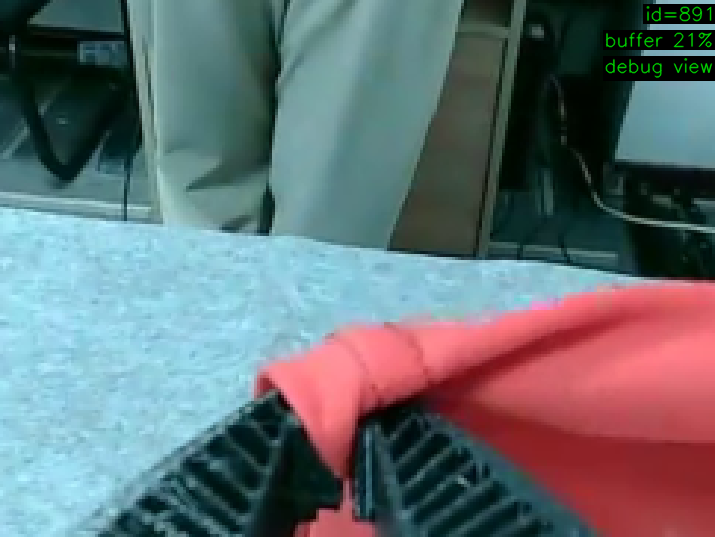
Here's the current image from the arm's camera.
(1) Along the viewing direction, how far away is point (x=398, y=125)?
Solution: 87.9 centimeters
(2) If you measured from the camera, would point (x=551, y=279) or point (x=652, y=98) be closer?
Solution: point (x=551, y=279)
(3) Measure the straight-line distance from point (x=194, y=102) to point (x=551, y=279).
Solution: 41.5 centimeters
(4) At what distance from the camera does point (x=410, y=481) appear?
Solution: 10.8 centimeters
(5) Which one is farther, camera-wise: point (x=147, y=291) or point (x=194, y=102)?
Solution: point (x=194, y=102)
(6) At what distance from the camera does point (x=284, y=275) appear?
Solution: 64.4 centimeters
